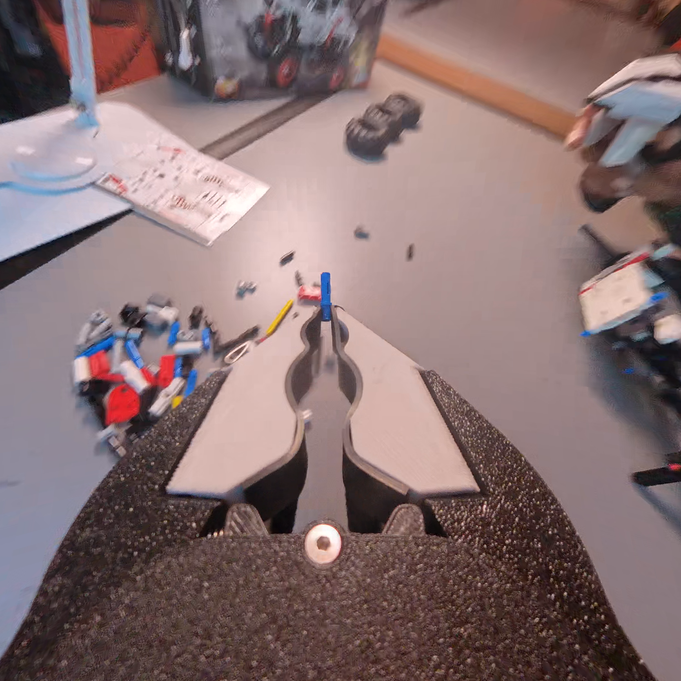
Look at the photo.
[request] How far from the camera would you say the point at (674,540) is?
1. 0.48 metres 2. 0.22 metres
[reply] 2
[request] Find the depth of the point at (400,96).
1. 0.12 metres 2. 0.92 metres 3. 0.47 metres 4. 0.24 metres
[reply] 3
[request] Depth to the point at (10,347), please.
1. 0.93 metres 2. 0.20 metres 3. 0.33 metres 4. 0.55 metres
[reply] 2
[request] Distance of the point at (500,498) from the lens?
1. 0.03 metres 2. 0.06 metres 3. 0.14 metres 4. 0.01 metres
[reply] 2
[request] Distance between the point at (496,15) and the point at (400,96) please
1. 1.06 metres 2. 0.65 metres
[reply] 2
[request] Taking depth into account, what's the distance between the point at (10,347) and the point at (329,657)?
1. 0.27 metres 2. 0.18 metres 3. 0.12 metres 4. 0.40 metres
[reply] 1
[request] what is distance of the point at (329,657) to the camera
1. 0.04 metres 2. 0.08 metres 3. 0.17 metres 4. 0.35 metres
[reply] 1
